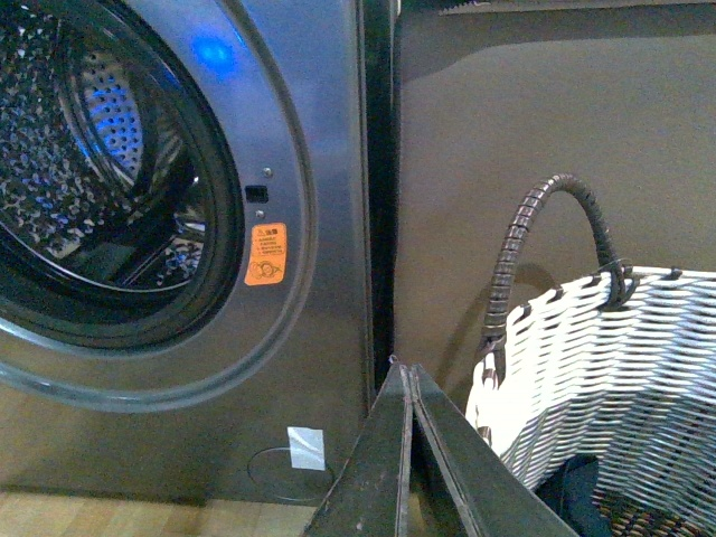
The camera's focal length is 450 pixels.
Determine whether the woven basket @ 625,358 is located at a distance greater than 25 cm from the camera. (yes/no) yes
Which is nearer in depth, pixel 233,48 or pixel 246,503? pixel 233,48
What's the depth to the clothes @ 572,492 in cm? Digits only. 42.4
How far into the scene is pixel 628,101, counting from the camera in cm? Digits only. 31.9
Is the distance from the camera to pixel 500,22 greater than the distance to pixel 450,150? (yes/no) no
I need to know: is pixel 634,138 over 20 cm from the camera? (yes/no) yes
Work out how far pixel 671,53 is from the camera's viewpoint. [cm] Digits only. 30.2
